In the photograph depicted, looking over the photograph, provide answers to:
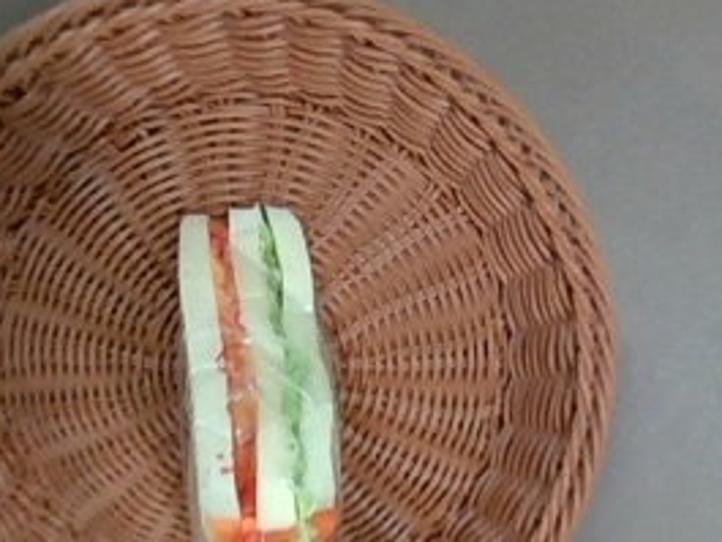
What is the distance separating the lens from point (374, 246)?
440 millimetres

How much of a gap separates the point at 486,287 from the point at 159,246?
0.136 m

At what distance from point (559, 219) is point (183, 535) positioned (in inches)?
8.13

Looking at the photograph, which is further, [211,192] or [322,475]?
[211,192]

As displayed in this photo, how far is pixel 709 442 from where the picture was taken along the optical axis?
0.451 metres

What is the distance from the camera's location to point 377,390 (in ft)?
1.449

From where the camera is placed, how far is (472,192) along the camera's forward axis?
1.405ft

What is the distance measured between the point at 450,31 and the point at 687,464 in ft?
0.688

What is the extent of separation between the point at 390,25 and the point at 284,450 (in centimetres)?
15.9

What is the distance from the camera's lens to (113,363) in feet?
1.454

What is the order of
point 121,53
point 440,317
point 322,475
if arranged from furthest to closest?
1. point 440,317
2. point 121,53
3. point 322,475

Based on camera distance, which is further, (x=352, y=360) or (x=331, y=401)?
(x=352, y=360)

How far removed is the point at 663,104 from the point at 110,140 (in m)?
0.226

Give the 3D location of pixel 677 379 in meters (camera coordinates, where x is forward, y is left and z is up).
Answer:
(0.450, -0.137, -0.047)

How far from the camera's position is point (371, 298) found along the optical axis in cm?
44.1

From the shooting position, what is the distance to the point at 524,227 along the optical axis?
1.349 ft

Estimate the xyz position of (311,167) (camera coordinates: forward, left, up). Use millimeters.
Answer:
(440, 19, 41)

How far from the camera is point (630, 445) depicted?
1.486 ft

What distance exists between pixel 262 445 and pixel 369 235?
0.413 feet

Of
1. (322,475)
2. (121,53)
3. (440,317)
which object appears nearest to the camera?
(322,475)

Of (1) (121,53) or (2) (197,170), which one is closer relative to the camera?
(1) (121,53)

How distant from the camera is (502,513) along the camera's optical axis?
42.6cm

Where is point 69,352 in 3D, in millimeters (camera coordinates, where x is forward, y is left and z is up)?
(445, 121, -35)
